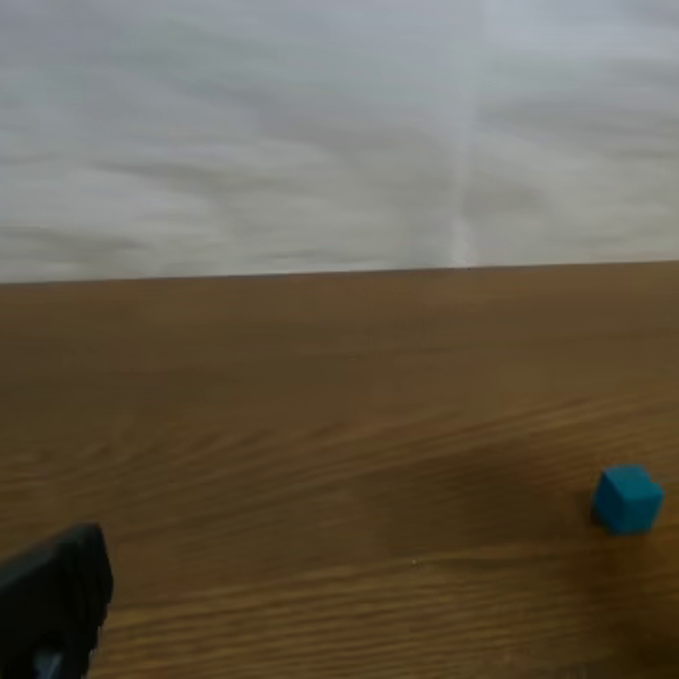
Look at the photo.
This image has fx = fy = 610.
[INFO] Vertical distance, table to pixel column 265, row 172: 10 cm
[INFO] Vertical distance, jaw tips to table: 18 cm
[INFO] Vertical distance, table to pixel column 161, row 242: 3 cm
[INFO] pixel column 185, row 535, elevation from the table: 0 cm
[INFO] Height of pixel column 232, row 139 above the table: 13 cm
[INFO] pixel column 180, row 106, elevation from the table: 16 cm
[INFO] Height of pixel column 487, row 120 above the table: 16 cm
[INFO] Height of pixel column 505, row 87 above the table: 19 cm
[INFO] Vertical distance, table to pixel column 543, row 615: 0 cm
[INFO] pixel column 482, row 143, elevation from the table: 14 cm
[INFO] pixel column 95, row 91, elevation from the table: 17 cm
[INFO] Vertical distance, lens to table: 25 cm
